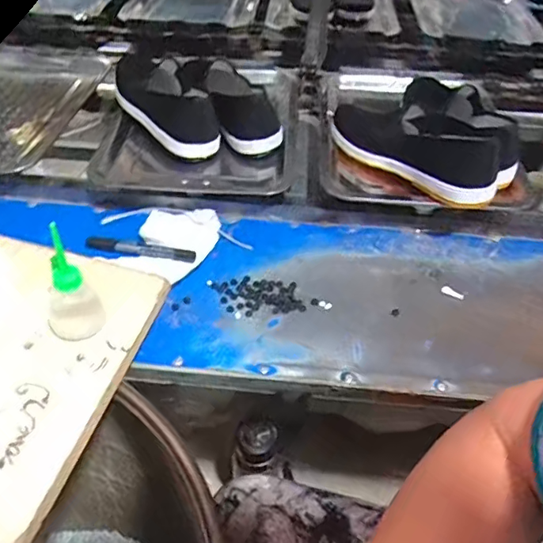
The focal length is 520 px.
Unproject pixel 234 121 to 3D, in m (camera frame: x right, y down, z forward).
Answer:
(-0.051, -0.210, 0.732)

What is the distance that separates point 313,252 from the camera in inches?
25.96

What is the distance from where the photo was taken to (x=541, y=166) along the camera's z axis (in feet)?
4.842

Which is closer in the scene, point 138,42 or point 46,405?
point 46,405

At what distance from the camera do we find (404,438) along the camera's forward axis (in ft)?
3.212

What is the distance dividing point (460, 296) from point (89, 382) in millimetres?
417

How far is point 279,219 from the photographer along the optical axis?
0.700 metres

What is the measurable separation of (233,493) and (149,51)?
0.894m

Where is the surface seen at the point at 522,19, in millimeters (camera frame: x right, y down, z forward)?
(656, -658, 1365)

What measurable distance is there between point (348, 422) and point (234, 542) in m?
0.549

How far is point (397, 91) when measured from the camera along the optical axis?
91.3cm

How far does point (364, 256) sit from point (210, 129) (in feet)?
0.908

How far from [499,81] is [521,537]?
88.3cm

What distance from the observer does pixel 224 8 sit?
1.301 m

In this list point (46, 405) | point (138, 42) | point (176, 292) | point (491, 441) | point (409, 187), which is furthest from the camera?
point (138, 42)

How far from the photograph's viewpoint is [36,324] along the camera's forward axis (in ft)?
1.581

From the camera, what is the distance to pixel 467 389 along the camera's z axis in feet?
1.672

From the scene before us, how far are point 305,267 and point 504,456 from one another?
37.3 centimetres

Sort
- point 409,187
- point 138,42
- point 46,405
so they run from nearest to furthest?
point 46,405
point 409,187
point 138,42

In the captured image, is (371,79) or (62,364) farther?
(371,79)

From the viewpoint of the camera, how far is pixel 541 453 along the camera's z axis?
0.262 meters

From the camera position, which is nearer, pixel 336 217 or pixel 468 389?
pixel 468 389

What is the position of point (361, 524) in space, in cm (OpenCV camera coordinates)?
(7.9, 22.1, 45.7)
